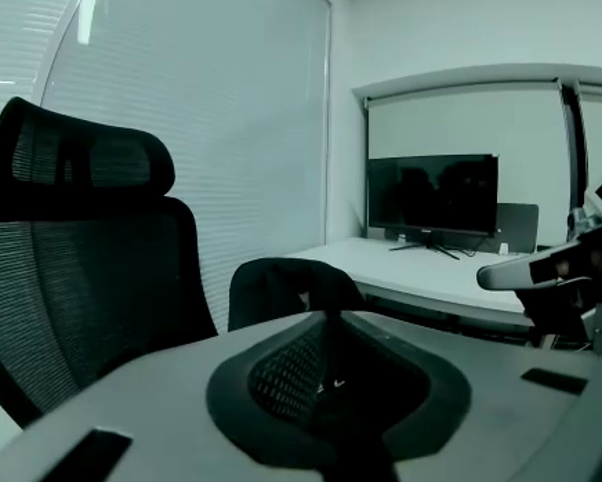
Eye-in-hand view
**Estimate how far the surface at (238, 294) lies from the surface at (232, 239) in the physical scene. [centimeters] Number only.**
42.6

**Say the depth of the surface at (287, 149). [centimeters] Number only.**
91.9

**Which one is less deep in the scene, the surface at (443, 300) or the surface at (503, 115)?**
surface at (443, 300)

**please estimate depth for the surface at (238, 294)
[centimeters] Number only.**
39.2

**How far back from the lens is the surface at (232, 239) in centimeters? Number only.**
78.1

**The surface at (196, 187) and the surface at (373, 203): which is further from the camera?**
surface at (373, 203)

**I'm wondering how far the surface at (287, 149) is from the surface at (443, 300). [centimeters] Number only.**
87.1

